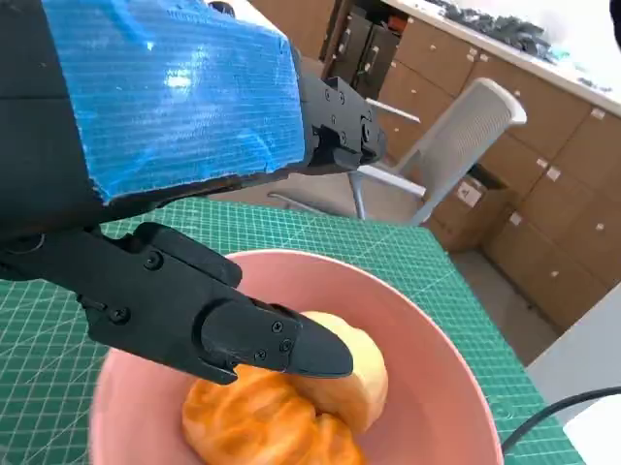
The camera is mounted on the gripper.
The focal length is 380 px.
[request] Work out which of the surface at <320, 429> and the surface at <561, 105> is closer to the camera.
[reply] the surface at <320, 429>
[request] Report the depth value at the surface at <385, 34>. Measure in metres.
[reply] 2.63 m
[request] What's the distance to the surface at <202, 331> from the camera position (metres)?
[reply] 0.10 m
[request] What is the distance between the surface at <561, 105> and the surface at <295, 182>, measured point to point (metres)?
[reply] 1.28 m
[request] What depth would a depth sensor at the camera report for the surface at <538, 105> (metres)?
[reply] 1.68 m
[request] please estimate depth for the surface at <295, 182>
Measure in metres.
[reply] 1.10 m
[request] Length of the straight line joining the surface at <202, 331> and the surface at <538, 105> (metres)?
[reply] 1.99 m
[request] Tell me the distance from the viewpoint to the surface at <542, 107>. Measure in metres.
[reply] 1.67 m
